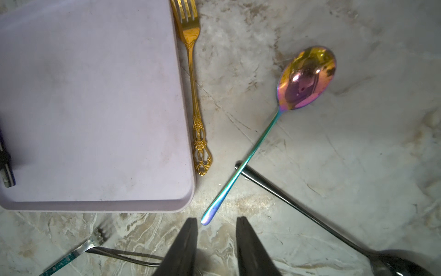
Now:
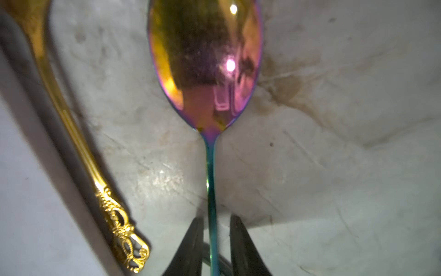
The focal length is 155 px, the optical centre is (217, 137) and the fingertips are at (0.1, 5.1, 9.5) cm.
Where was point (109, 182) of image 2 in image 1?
[199, 115]
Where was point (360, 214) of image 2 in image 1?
[342, 142]
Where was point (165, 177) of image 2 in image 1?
[227, 113]
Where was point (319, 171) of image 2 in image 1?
[311, 109]
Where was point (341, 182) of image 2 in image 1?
[325, 116]
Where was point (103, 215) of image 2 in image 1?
[193, 133]
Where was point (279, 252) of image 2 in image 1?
[291, 169]
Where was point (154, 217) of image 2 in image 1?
[218, 137]
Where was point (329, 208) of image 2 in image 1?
[321, 135]
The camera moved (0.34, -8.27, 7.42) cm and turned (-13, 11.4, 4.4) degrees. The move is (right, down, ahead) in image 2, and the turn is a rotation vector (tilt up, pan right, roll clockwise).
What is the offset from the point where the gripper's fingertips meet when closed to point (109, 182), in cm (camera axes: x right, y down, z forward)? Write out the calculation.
Same point in image 1: (199, 115)
Lens distortion: small
Corrected for the turn = (199, 115) rotated by (13, -11.4, -4.4) degrees = (161, 78)
Shift in y = 78 - 182 = -104 px
Pixels from centre = 78 - 137 = -59 px
Depth = (focal length * move down - pixels from centre * move ahead) / shift = (155 * (-8.27) - (-59) * 7.42) / (-104) = (-1281.85 - (-437.78)) / (-104) = -844.07 / (-104) = 8.1 cm
Right of the camera: about -5.7 cm
Down from the camera: about 2.2 cm
Offset = (right, down, depth) - fingertips = (-5.7, 2.2, 8.1) - (0.1, 5.1, 9.5) = (-5.8, -2.9, -1.4) cm
Would closing now pinch that exact spot? no
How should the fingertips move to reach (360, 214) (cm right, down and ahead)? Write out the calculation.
Same point in image 1: (342, 142)
Lens distortion: small
Corrected for the turn = (342, 142) rotated by (13, -11.4, -4.4) degrees = (299, 100)
Shift in y = 100 - 214 = -114 px
Pixels from centre = 100 - 137 = -37 px
Depth = (focal length * move down - pixels from centre * move ahead) / shift = (155 * (-8.27) - (-37) * 7.42) / (-114) = (-1281.85 - (-274.54)) / (-114) = -1007.31 / (-114) = 8.8 cm
Right of the camera: about 8.1 cm
Down from the camera: about 4.1 cm
Offset = (right, down, depth) - fingertips = (8.1, 4.1, 8.8) - (0.1, 5.1, 9.5) = (8.0, -1.0, -0.7) cm
Would closing now pinch that exact spot? no
